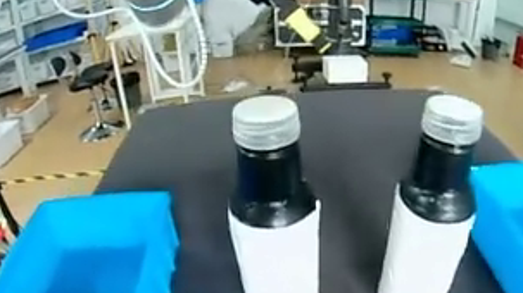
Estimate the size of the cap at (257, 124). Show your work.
Physical span ≈ 3.7 cm
Edges: (233, 124), (299, 124)
Apparent span = 299 − 233 = 66 px
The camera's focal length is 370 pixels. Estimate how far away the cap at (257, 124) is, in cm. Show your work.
Distance = focal length × physical span ÷ apparent span = 370 × 3.7 ÷ 66 = 20.7 cm
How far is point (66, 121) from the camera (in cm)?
246.5
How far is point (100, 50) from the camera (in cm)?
313.6
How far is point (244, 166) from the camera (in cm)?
21.6
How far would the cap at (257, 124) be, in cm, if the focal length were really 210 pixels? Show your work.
Distance = focal length × physical span ÷ apparent span = 210 × 3.7 ÷ 66 = 11.8 cm
